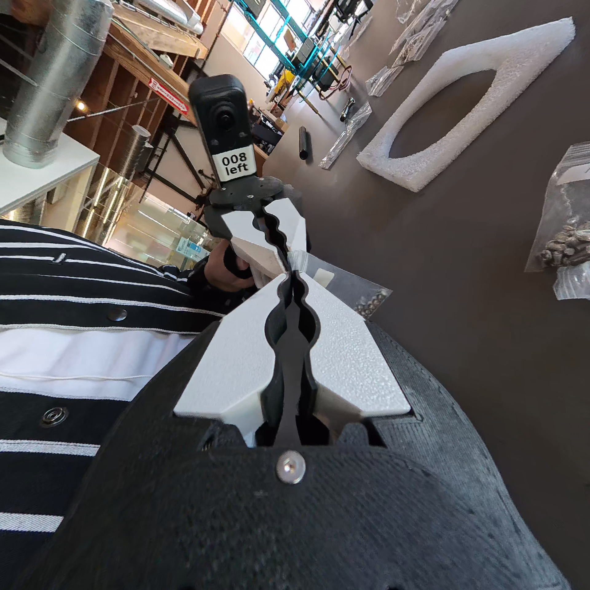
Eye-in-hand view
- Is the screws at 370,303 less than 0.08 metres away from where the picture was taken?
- No.
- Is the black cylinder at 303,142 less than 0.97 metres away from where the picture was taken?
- Yes.
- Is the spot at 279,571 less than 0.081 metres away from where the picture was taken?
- Yes.
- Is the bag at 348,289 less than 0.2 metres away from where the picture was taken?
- Yes.
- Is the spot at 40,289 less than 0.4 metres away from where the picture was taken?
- Yes.
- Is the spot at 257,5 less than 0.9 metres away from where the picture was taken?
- Yes.
